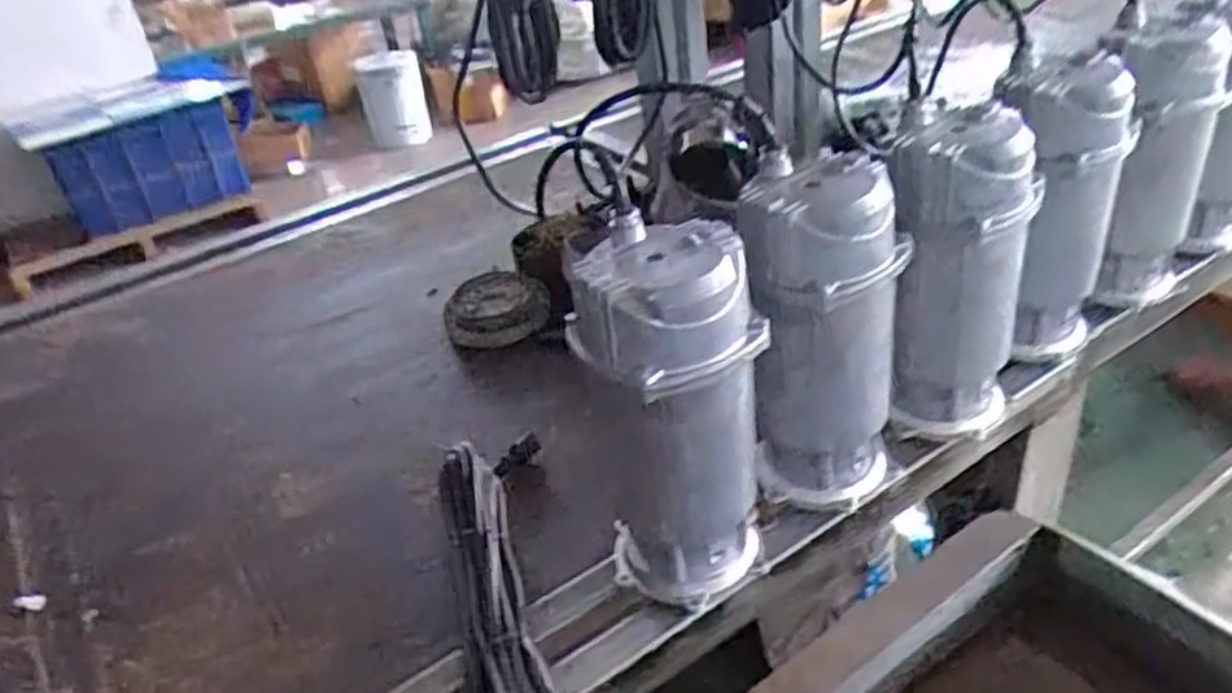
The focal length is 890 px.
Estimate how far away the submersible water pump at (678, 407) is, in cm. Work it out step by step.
Edge pixels: (630, 210), (714, 596)
Actual span ≈ 31.1 cm
Apparent span = √((714 - 630)² + (596 - 210)²) = 395 px
Depth = focal length × actual span / apparent span = 890 × 31.1 / 395 = 70.1 cm
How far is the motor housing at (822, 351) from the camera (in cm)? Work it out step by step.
Edge pixels: (820, 154), (850, 505)
Actual span ≈ 30.2 cm
Apparent span = √((850 - 820)² + (505 - 154)²) = 352 px
Depth = focal length × actual span / apparent span = 890 × 30.2 / 352 = 76.4 cm
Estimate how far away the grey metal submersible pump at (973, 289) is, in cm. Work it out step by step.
Edge pixels: (965, 108), (967, 434)
Actual span ≈ 30.0 cm
Apparent span = √((967 - 965)² + (434 - 108)²) = 326 px
Depth = focal length × actual span / apparent span = 890 × 30.0 / 326 = 81.9 cm
